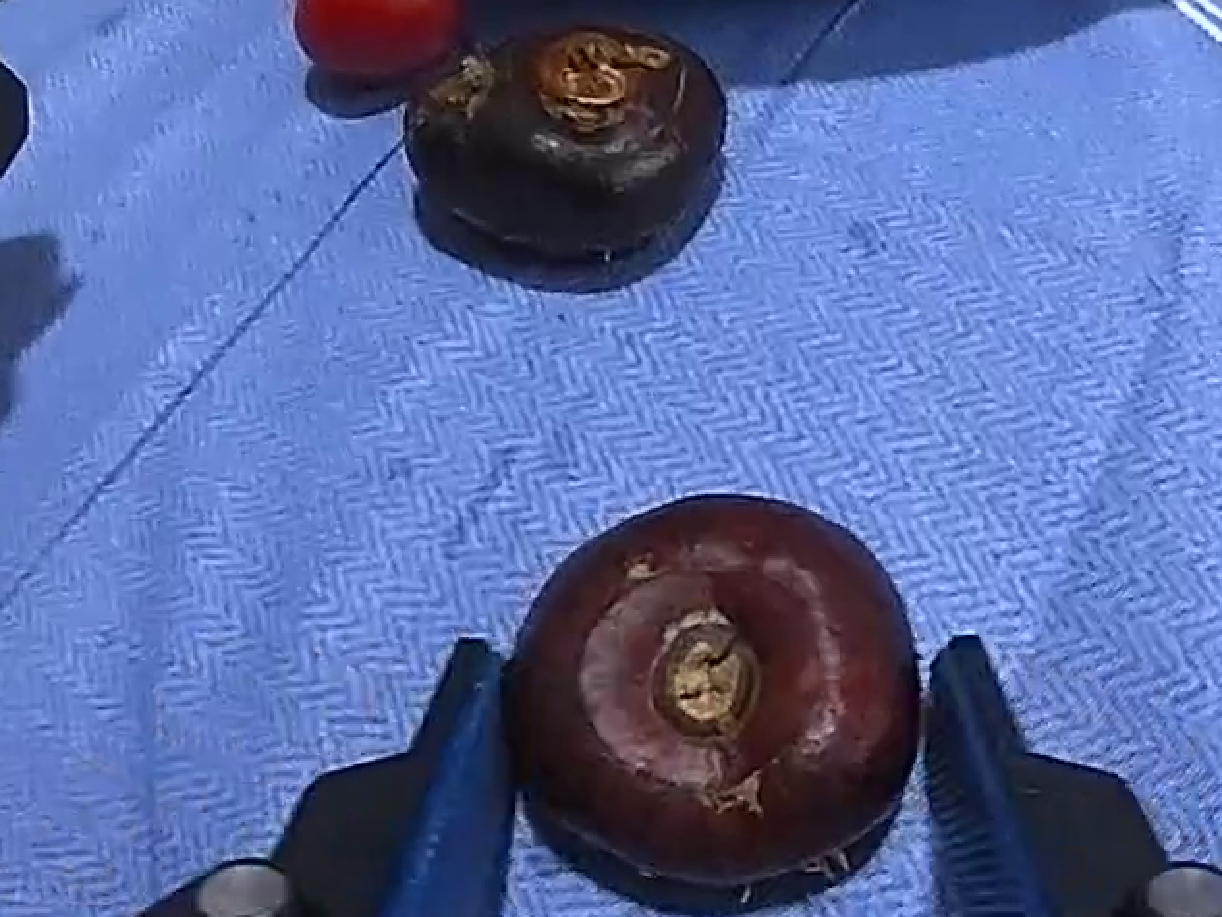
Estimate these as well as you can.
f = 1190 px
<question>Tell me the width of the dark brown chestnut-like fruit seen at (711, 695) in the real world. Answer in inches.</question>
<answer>~1.6 in</answer>
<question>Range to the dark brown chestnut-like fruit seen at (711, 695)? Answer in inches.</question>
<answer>~4.5 in</answer>
